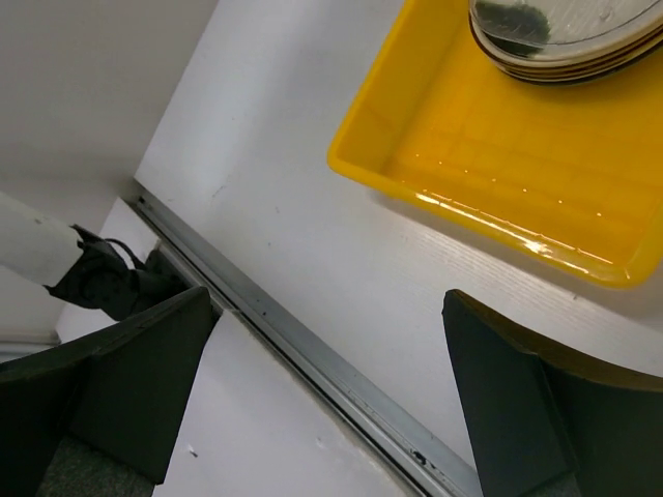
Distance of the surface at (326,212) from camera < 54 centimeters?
yes

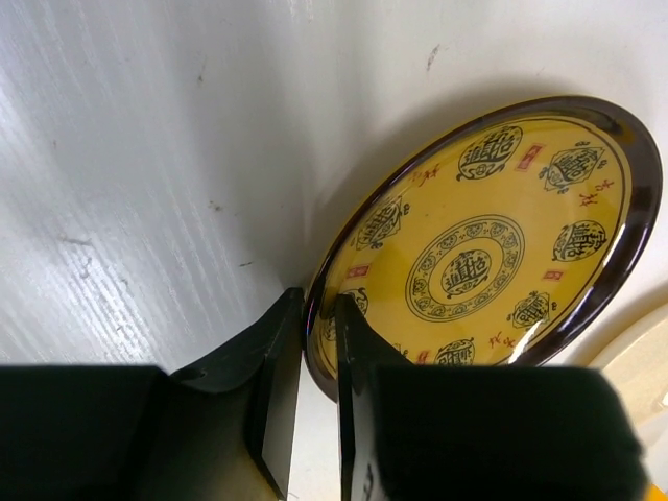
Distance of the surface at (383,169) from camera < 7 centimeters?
no

